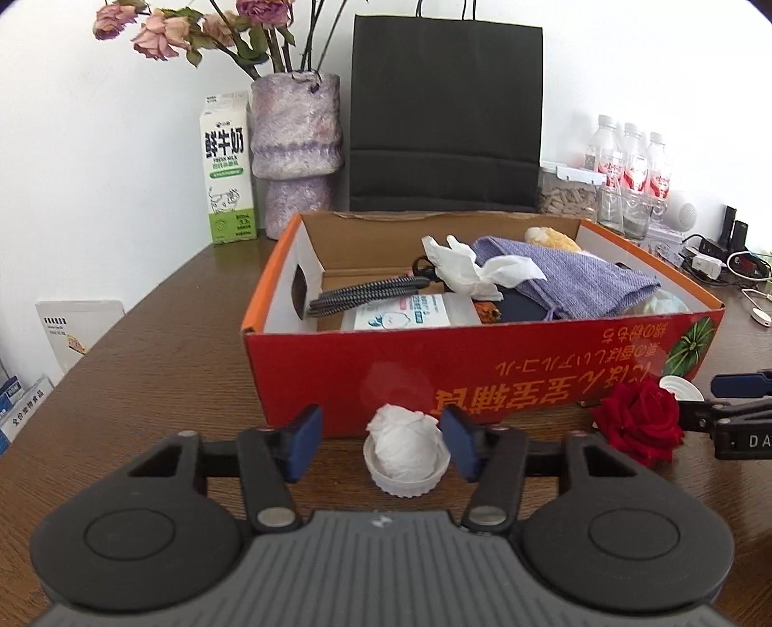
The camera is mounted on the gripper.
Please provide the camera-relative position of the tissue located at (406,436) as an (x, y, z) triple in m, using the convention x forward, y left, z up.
(0.158, -0.010, -0.051)
